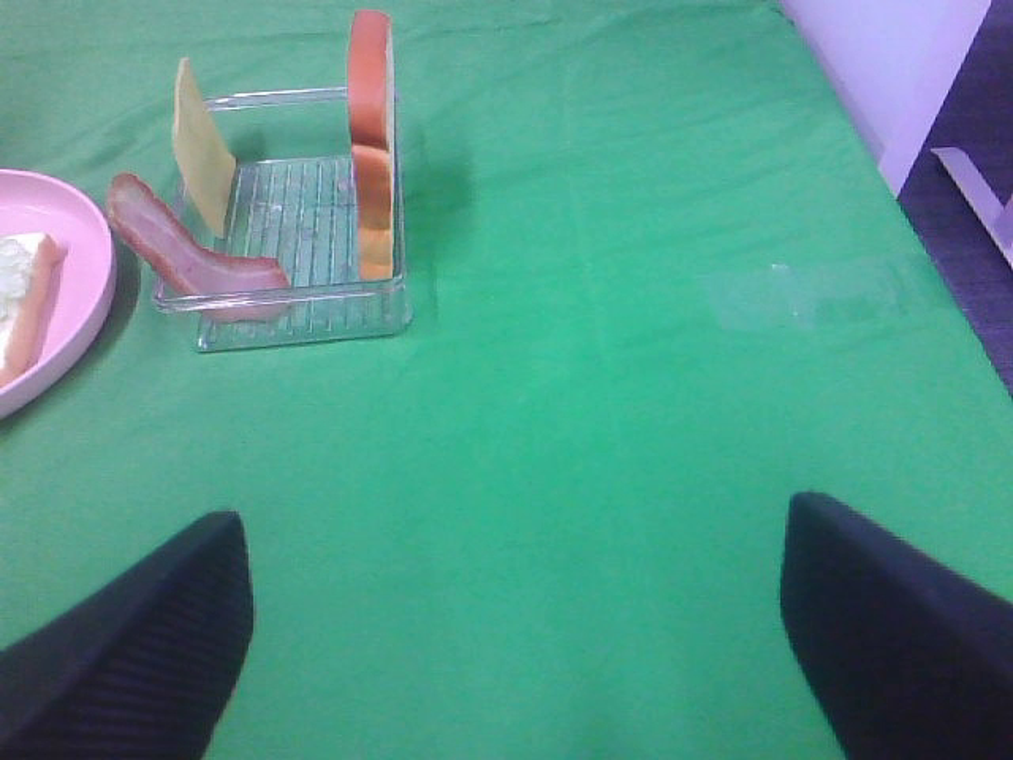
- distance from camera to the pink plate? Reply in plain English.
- In this image, the depth of the pink plate is roughly 20.1 inches.
